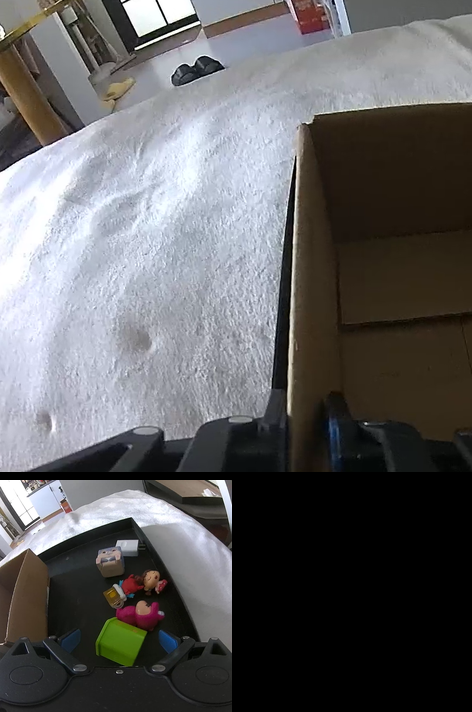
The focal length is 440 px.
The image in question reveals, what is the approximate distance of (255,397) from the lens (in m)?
0.218

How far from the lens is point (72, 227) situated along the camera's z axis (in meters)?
0.459

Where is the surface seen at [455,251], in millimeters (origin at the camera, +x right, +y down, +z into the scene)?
(121, 6, 221)

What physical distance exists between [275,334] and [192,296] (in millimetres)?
89

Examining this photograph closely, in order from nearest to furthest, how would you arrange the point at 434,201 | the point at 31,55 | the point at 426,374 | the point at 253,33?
1. the point at 426,374
2. the point at 434,201
3. the point at 31,55
4. the point at 253,33

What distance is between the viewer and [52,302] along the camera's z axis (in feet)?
1.194

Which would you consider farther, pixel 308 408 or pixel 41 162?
pixel 41 162

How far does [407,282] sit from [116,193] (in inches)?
13.72

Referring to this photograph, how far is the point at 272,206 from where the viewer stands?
33.3cm

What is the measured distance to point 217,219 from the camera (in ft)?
1.159

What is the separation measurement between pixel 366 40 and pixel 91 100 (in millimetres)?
1432

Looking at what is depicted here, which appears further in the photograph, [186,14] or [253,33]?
[186,14]

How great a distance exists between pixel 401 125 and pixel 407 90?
0.861 feet

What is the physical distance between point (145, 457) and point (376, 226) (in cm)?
19.7

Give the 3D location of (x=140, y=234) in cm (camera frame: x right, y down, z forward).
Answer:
(-8.6, -0.3, 38.6)

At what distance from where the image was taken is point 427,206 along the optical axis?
0.222m

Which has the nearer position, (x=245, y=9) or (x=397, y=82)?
(x=397, y=82)

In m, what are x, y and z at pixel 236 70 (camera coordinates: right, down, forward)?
(-0.006, -0.247, 0.617)

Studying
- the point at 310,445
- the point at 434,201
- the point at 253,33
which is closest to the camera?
the point at 310,445

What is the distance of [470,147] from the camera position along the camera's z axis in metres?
0.193

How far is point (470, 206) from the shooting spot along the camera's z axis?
21.6 cm

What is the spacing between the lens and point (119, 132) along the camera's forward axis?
617 mm

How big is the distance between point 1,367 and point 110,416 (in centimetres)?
16.1
